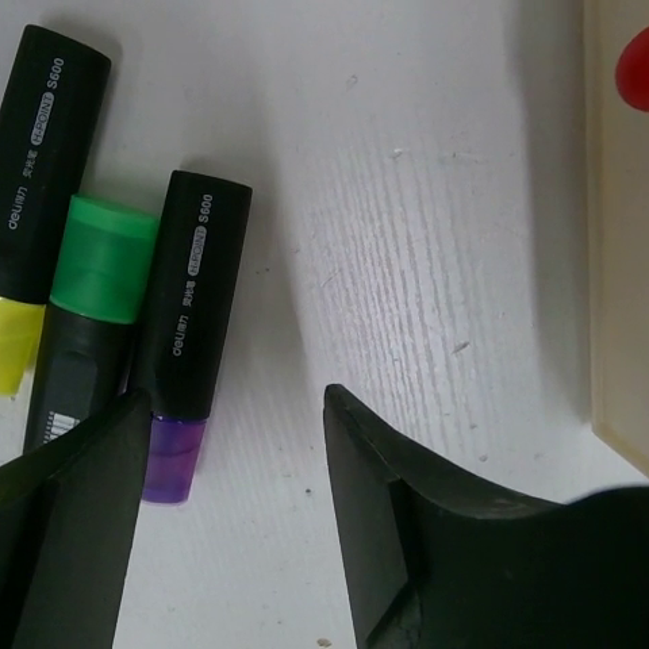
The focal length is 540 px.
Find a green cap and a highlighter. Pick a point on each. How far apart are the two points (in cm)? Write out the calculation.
Green cap: at (107, 249), depth ≈ 14.8 cm
Highlighter: at (56, 88), depth ≈ 14.0 cm
Offset across the image ≈ 4.3 cm
Depth offset = 14.8 − 14.0 = 0.8 cm
Straight-line distance = √(offset across the image² + depth offset²) = √(4.3² + 0.8²) = 4.4 cm
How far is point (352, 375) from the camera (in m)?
0.18
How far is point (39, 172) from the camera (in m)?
0.14
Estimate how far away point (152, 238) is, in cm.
15.2
